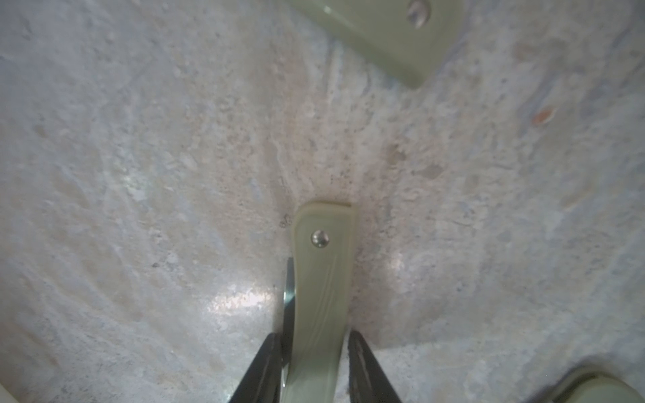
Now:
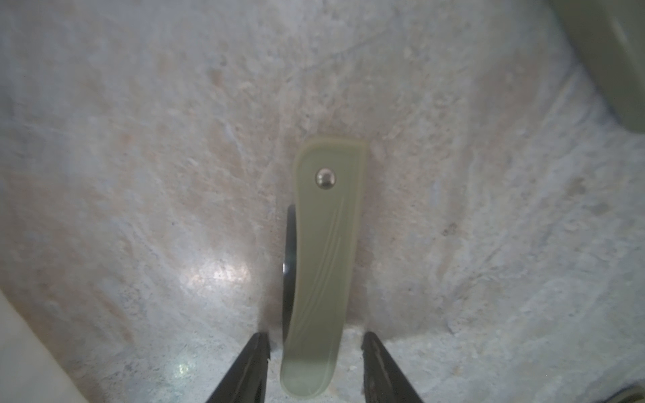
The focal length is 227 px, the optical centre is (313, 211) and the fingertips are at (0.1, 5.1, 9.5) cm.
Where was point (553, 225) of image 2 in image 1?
[390, 198]
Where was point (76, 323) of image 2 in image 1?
[13, 354]
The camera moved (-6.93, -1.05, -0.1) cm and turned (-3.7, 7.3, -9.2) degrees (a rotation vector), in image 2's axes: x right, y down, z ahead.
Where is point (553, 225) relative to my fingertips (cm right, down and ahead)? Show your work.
Match in image 1: (390, 198)
Lens distortion: small
Corrected for the turn = (390, 198) rotated by (3.7, -7.3, 9.2) degrees = (361, 194)
Disparity in x = 361 - 553 = -192 px
Pixels from centre = 361 - 313 = 48 px
Depth = (focal length · move right - pixels from centre · move ahead) / disparity = (227 · (-6.93) - 48 · (-0.1)) / (-192) = (-1573.11 - (-4.8)) / (-192) = -1568.31 / (-192) = 8.2 cm
Right of the camera = (x - centre x) · depth / focal length = (553 - 313) · 8.2 / 227 = 8.7 cm
Down from the camera = (y - centre y) · depth / focal length = (225 - 211) · 8.2 / 227 = 0.5 cm
Offset = (right, down, depth) - fingertips = (8.7, 0.5, 8.2) - (0.1, 5.1, 9.5) = (8.6, -4.6, -1.3) cm
Between the fingers? no
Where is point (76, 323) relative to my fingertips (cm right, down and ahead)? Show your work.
Match in image 1: (13, 354)
Lens distortion: small
Corrected for the turn = (13, 354) rotated by (3.7, -7.3, 9.2) degrees = (-92, 302)
Disparity in x = -92 - 76 = -168 px
Pixels from centre = -92 - 313 = -405 px
Depth = (focal length · move right - pixels from centre · move ahead) / disparity = (227 · (-6.93) - (-405) · (-0.1)) / (-168) = (-1573.11 - 40.5) / (-168) = -1613.61 / (-168) = 9.6 cm
Right of the camera ≈ -10.1 cm
Down from the camera ≈ 4.4 cm
Offset = (right, down, depth) - fingertips = (-10.1, 4.4, 9.6) - (0.1, 5.1, 9.5) = (-10.2, -0.7, 0.1) cm
Between the fingers? no
